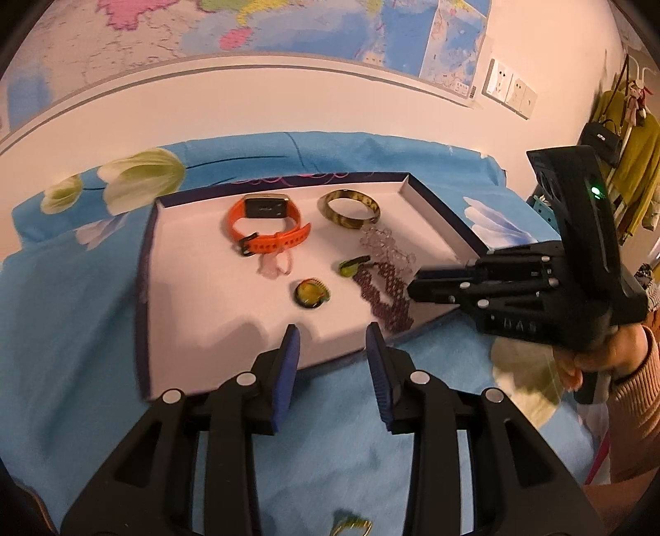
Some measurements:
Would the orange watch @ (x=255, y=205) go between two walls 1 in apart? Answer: no
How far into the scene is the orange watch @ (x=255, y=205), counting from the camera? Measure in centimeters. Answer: 22.4 cm
